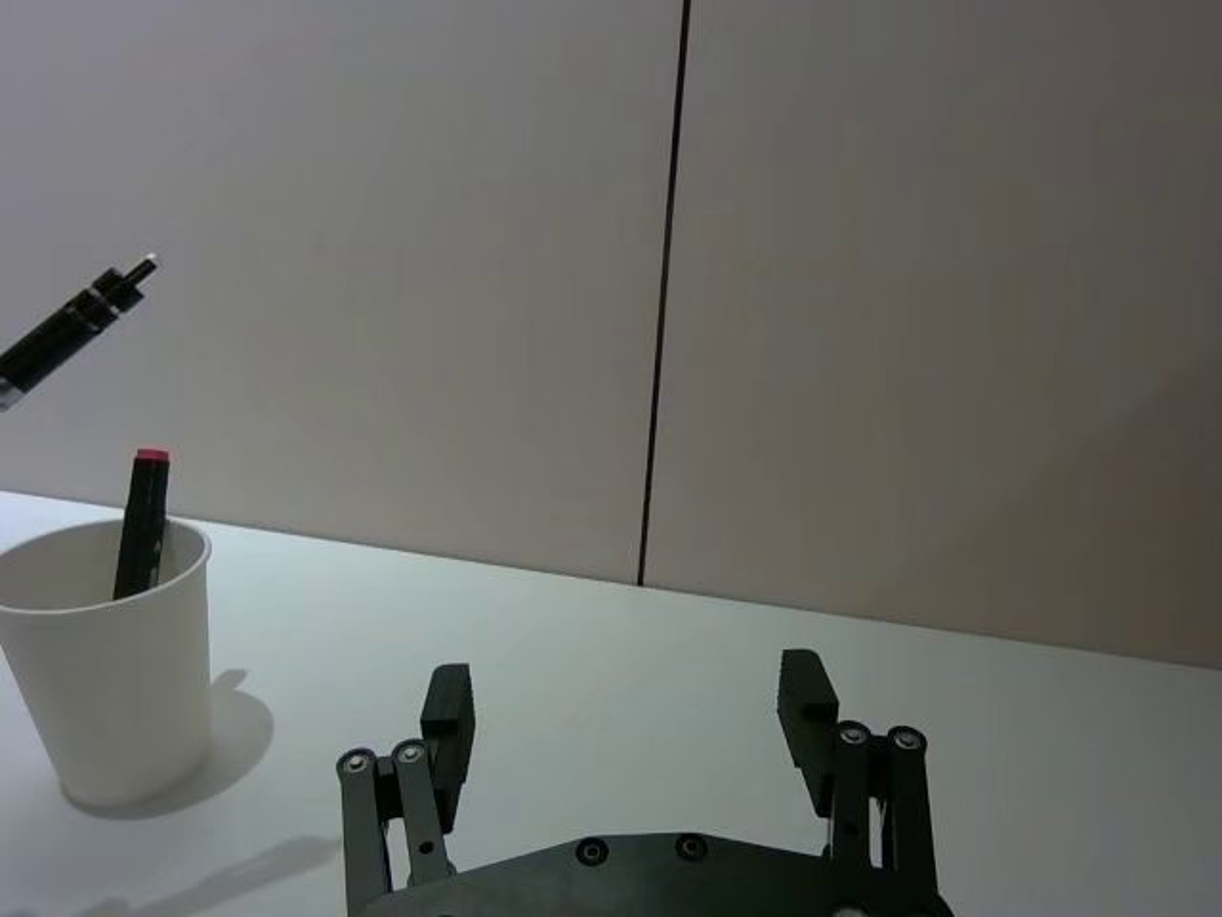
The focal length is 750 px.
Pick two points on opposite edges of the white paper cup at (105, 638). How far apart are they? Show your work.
Real span ≈ 13.2 cm
Edge pixels: (105, 522), (105, 805)
Span in pixels = 805 - 522 = 283 px
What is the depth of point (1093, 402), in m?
0.443
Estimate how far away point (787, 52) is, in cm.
41.9
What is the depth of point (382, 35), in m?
0.465
